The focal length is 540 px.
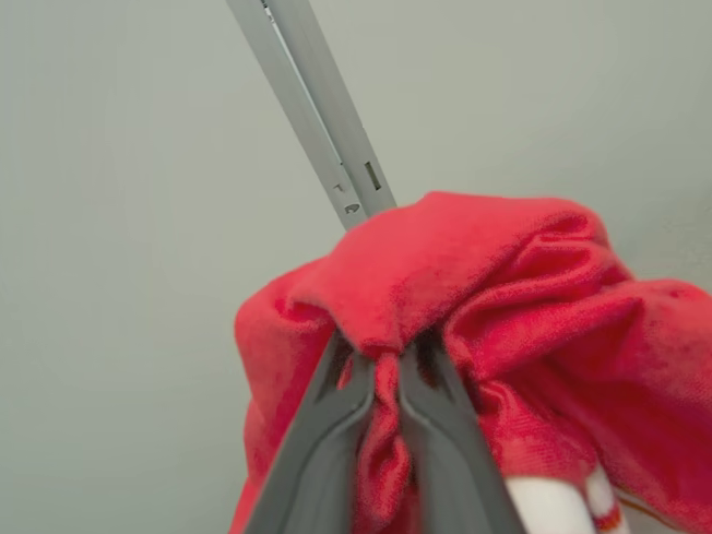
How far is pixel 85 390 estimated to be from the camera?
49.6 centimetres

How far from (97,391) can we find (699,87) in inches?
37.54

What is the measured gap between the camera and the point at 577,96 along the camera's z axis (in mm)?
724

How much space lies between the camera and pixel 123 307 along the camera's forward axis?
498 millimetres

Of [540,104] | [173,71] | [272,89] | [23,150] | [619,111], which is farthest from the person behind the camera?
[619,111]

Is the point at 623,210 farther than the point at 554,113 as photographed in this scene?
Yes

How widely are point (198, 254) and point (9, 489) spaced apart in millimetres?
280

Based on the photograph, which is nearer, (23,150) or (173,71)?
(23,150)

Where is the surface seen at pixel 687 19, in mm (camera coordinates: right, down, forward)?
(495, -371, 794)

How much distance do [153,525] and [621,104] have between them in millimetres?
817

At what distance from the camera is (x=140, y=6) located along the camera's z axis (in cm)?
45.6

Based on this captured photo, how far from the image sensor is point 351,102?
57.2cm

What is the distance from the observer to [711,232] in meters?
0.509

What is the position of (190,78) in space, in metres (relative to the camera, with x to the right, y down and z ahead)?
(-0.148, -0.169, 0.486)

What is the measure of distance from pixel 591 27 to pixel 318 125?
417mm

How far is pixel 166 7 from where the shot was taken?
0.466m

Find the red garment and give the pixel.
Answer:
(645, 398)

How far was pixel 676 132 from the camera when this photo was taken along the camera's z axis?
2.768 ft
